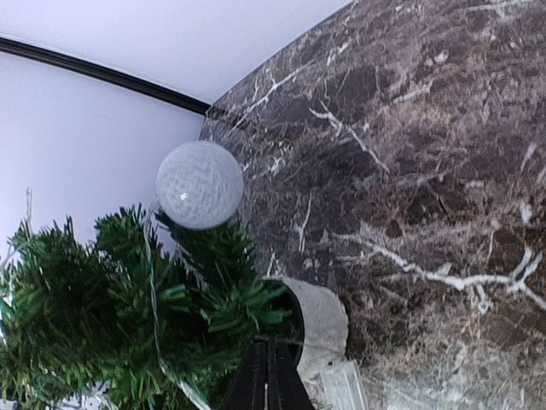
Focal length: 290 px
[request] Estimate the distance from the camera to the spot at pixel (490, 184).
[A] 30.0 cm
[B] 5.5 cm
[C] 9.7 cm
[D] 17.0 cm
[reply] D
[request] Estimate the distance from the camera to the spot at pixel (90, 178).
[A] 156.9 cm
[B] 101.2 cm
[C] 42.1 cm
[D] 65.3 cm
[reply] D
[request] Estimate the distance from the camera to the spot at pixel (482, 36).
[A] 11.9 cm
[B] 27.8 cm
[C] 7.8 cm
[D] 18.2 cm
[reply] D
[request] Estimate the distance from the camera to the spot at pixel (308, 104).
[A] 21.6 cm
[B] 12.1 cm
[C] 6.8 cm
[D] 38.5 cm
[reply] D
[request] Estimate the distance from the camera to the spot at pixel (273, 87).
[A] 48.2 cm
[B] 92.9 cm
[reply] A
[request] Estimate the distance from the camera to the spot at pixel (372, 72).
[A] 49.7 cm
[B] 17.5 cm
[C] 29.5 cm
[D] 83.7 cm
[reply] C
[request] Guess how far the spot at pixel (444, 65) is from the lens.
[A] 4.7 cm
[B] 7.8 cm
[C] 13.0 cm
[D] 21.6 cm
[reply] D
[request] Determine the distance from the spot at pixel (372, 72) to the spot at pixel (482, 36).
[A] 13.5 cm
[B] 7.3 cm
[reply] A
